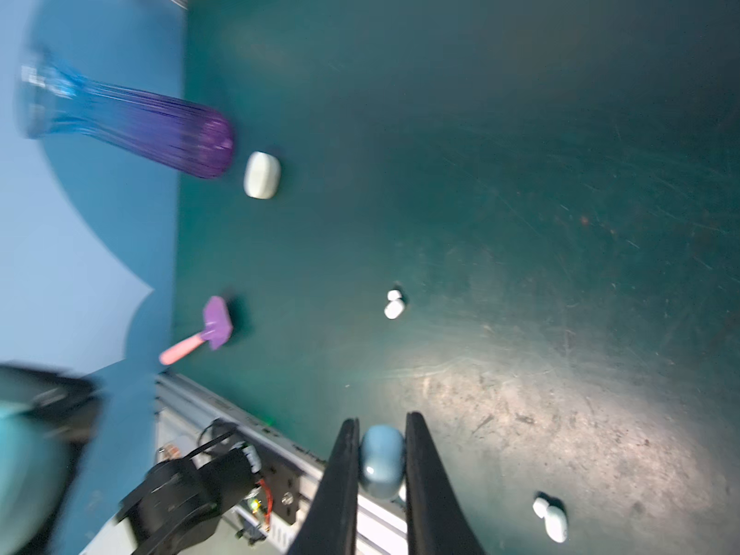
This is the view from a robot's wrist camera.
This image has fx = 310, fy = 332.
Please identify which of point [499, 530] and point [280, 119] is nearest the camera.
point [499, 530]
Tell me the distance from the camera to point [171, 195]. Answer in cm. Leave out the unit.
60.6
Estimate, in the real 3D scene, the distance from point [564, 259] to point [272, 386]. Answer in cm. Leave out the unit.
38.8
Can you tell if point [272, 386] is more than 20 cm away from the camera? Return a boolean.
True
camera to point [556, 363] distance pls
Answer in cm. Leave out the unit.
25.6
Estimate how far point [556, 363] lies from point [171, 195] in the physical scene. Answer in cm. Leave out the unit.
68.1
Point [438, 224] is how far from the camera? Answer in cm. Leave out the unit.
30.5
